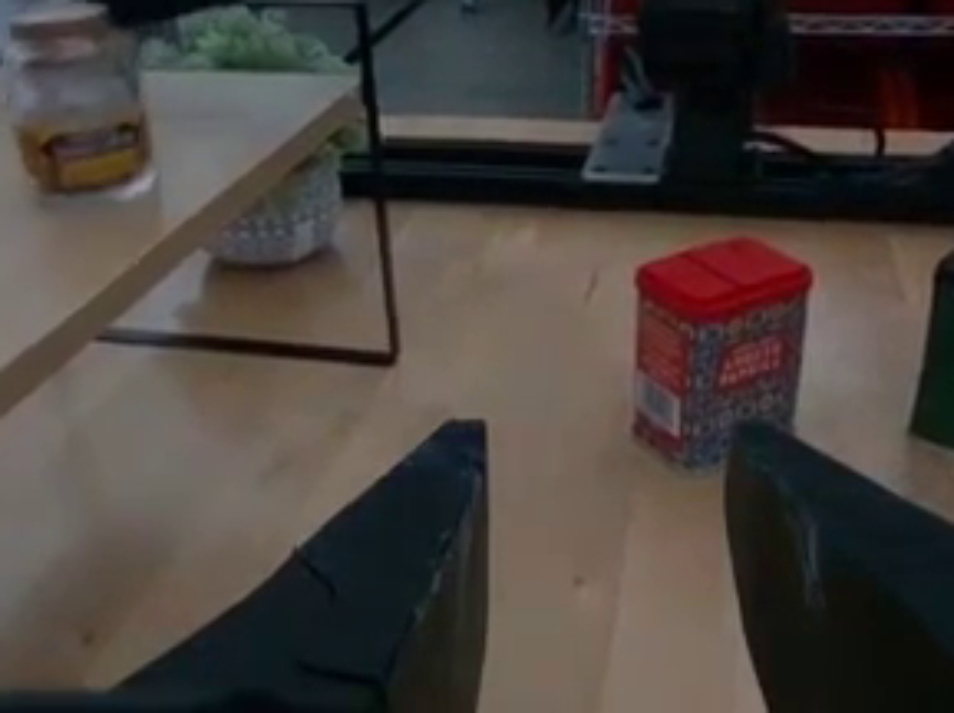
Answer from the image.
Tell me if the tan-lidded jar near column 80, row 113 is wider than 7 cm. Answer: No.
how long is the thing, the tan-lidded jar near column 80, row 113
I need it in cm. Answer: About 5.8 cm, I think.
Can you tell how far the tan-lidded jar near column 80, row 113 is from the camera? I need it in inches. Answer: It's roughly 13.3 in from the lens.
